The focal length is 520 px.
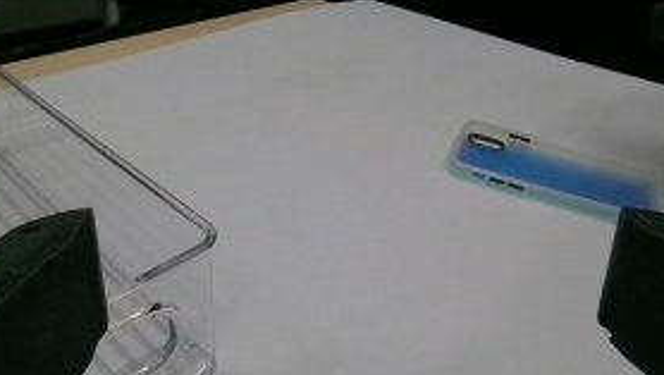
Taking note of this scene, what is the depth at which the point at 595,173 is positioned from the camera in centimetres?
39.4

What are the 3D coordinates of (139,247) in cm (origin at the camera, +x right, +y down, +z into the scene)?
(-8.8, 2.7, 23.3)

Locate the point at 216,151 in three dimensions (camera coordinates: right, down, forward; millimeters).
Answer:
(-82, -25, 368)

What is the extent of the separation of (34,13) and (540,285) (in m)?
1.733

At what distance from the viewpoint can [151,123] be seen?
1.291 ft

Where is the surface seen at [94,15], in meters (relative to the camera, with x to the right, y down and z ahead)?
(-0.744, -0.536, 1.641)

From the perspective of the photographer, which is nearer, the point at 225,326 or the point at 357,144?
the point at 225,326

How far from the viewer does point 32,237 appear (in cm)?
7.7

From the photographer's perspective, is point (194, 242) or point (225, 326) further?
point (225, 326)

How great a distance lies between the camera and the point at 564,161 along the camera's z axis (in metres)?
0.403

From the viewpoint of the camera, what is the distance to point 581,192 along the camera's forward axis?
0.368 meters

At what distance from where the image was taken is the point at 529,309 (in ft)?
0.874

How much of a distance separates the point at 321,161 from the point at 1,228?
201mm

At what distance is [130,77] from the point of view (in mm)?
458

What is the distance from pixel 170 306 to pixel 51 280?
102 millimetres

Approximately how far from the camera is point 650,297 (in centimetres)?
8.1

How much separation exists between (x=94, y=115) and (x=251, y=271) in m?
0.210

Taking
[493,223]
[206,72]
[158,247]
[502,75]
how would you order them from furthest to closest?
[502,75]
[206,72]
[493,223]
[158,247]

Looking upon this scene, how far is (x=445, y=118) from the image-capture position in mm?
452

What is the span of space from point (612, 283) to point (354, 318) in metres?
0.171

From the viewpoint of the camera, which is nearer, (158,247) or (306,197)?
(158,247)

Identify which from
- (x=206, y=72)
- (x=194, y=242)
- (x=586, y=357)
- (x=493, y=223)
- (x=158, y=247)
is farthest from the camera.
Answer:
(x=206, y=72)
